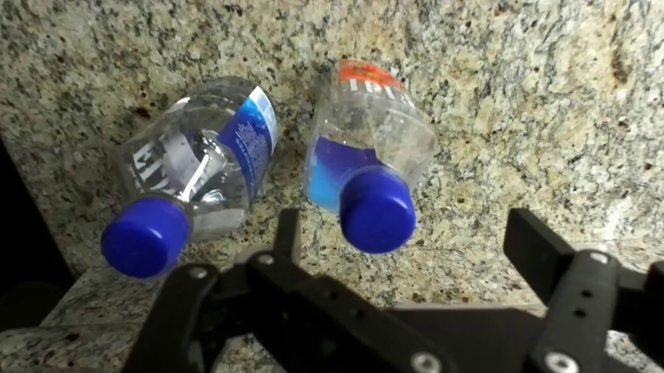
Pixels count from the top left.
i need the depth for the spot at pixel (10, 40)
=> 28.6 cm
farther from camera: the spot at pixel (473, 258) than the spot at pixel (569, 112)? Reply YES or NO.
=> YES
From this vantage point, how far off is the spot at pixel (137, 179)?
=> 17.6 cm
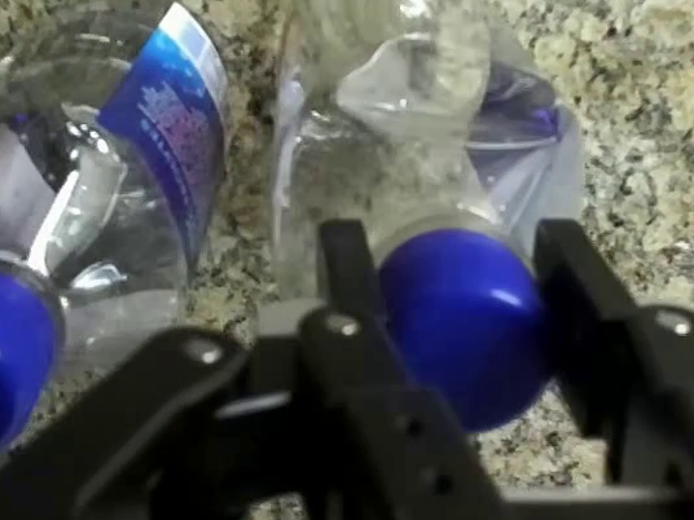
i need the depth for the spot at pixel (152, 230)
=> 20.2 cm
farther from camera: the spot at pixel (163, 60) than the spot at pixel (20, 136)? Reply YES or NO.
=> YES
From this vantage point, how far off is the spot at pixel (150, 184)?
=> 20.2 cm
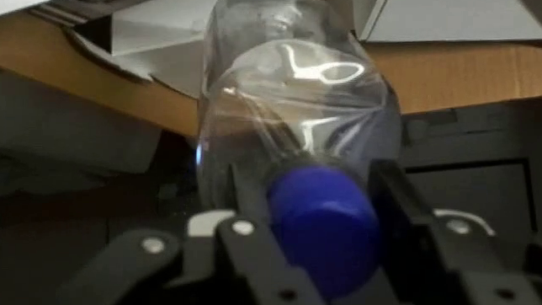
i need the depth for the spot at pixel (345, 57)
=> 20.3 cm
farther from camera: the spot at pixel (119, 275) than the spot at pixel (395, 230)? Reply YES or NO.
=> NO
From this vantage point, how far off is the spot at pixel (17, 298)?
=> 335.6 cm
